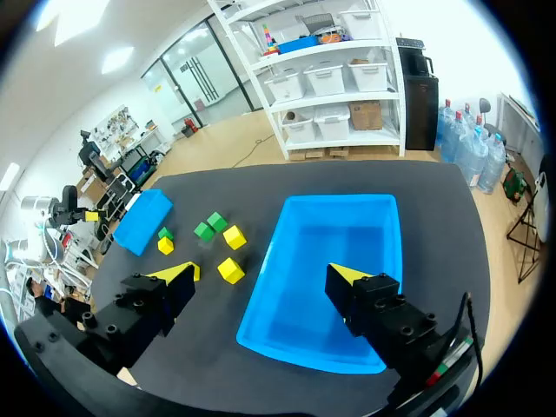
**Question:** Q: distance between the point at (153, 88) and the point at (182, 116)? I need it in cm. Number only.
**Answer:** 126

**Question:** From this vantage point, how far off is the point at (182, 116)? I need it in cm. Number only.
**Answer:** 400

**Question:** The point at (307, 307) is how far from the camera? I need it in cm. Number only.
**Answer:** 23

